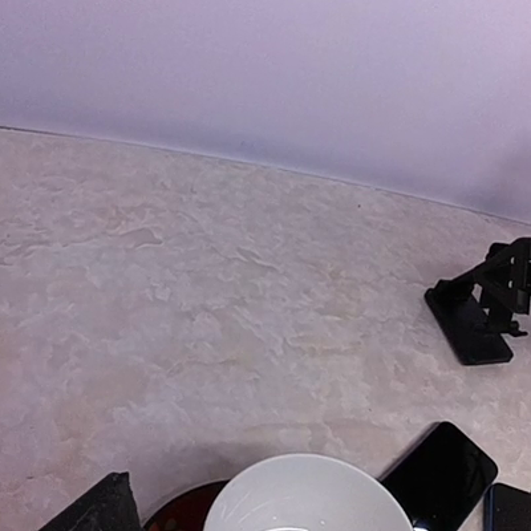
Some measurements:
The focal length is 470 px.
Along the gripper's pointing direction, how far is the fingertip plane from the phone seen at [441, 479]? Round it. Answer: 17 centimetres
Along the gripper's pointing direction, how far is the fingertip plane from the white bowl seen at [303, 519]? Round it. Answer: 10 centimetres
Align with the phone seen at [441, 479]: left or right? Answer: right
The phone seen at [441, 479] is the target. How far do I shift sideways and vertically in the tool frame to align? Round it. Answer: right 9 centimetres / down 21 centimetres
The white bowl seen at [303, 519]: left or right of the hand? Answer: left
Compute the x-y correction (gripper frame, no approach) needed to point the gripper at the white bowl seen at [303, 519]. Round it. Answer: left 2 centimetres / down 16 centimetres
